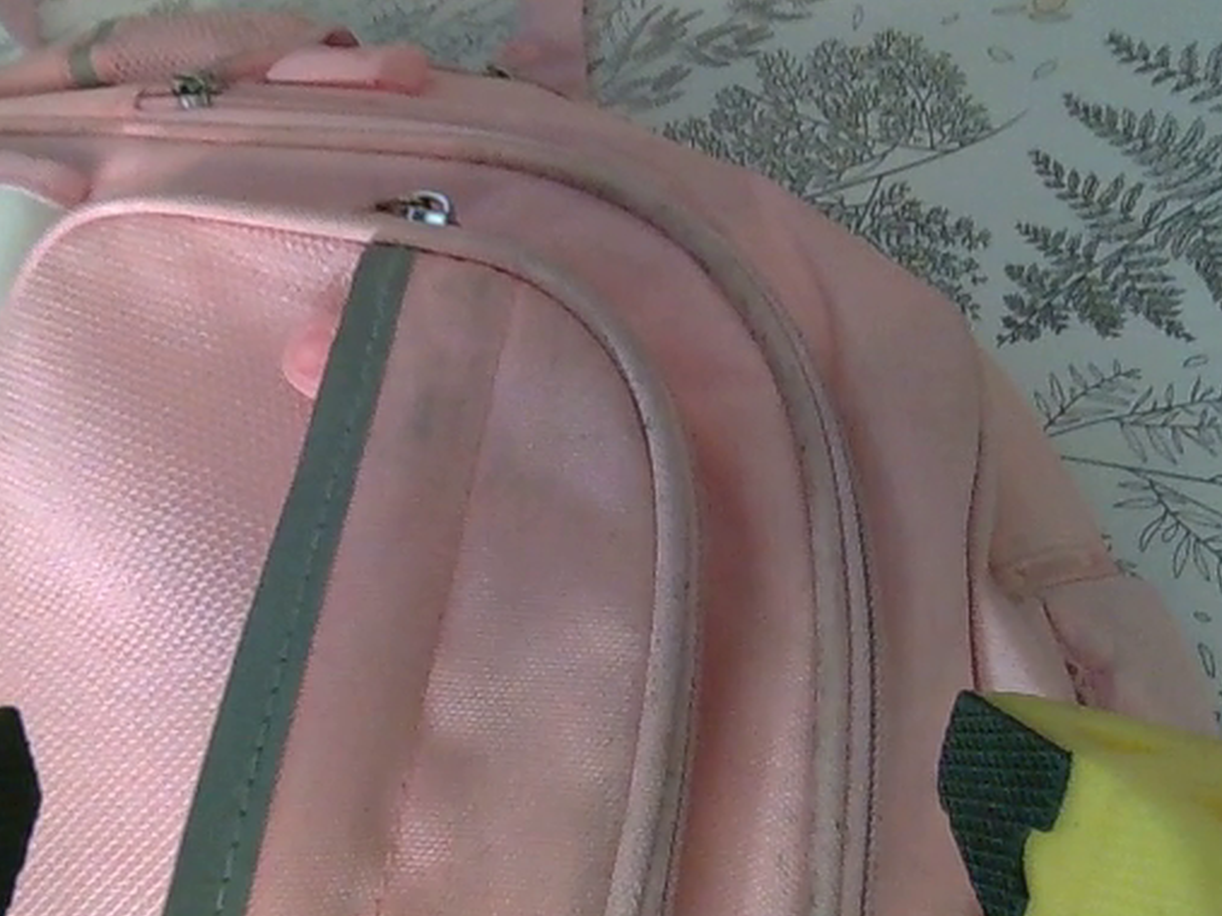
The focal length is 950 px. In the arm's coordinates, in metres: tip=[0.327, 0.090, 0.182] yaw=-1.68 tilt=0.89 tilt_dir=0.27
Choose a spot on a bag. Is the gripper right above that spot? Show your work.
Bag: at (480, 538)
Going straight down, the gripper lands at: (599, 745)
Error right in the picture ≈ -0.013 m
Error up in the picture ≈ 0.028 m
Picture right, in the arm's axes = (cos(yaw), sin(yaw)) = (cos(-1.68), sin(-1.68)) = (-0.109, -0.994)
Picture up, in the arm's axes = (-sin(yaw), cos(yaw)) = (0.994, -0.109)
Move = error right · picture right + error up · picture up = -0.013 · (-0.109, -0.994) + 0.028 · (0.994, -0.109) = (0.029, 0.010) m
New position = tip + move = (0.327, 0.090) + (0.029, 0.010) = (0.356, 0.100) m
Distance to move = √(0.029² + 0.010²) = 0.031 m
Lined up (within 0.02 m)? 0.031 ≥ 0.02, so no
